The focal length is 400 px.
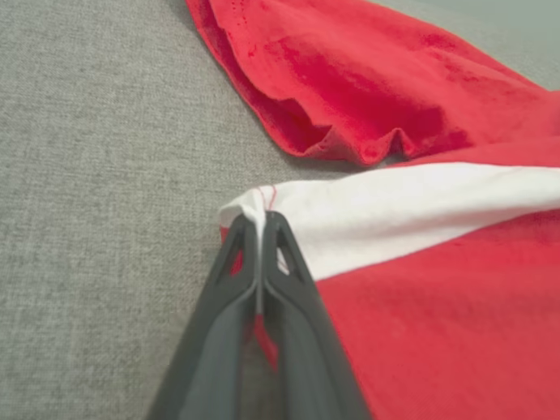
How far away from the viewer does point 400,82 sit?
0.16m

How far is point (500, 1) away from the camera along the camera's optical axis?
0.71 meters

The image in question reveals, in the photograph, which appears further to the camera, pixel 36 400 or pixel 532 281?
pixel 532 281

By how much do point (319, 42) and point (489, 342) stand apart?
0.13 m

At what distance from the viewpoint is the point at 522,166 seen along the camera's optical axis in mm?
141

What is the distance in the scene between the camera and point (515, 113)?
7.21 inches

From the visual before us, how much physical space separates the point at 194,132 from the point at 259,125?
0.091ft

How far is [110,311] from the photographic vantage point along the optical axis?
100mm

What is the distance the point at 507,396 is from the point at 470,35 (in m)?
0.29

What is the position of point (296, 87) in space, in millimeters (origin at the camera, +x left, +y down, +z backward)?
(-7, -52, -167)

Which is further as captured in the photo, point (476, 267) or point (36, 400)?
point (476, 267)

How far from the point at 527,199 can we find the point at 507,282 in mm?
28

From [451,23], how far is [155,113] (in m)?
0.28

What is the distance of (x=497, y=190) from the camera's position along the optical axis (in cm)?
13.2

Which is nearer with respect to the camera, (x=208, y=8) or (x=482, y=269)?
(x=482, y=269)

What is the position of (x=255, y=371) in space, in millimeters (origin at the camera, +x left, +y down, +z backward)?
(6, 42, -104)

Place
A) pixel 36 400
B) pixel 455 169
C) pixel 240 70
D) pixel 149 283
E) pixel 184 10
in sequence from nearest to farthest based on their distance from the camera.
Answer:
1. pixel 36 400
2. pixel 149 283
3. pixel 455 169
4. pixel 240 70
5. pixel 184 10

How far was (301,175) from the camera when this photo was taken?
0.15m

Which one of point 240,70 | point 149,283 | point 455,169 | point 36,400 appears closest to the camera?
point 36,400

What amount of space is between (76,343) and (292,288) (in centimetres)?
5.8

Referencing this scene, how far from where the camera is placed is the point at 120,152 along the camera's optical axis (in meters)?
0.13

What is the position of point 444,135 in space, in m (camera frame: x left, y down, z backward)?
(-0.062, -0.029, -0.155)

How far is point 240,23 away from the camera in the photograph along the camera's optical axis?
175mm
